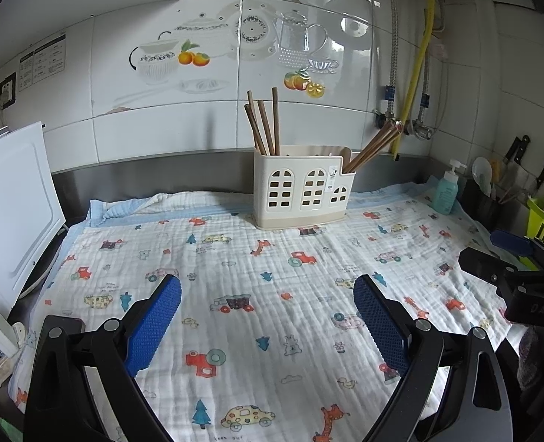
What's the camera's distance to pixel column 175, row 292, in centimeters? roughly 10.4 cm
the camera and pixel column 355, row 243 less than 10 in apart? nope
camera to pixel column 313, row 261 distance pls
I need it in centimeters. roughly 35.7 cm
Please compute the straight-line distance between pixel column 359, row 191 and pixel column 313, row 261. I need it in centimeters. roughly 33.9 cm
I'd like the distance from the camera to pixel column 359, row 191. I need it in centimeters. roughly 60.4 cm
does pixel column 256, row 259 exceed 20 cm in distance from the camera yep
